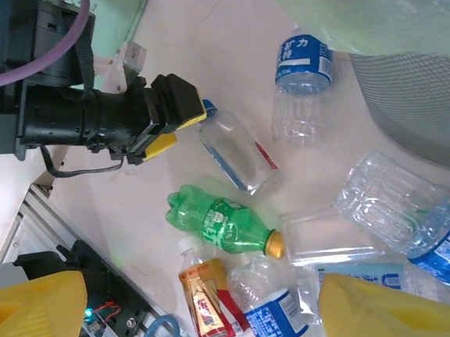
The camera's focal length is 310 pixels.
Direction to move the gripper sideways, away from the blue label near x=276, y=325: left.
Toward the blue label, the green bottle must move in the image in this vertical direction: down.
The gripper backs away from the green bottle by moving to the left.
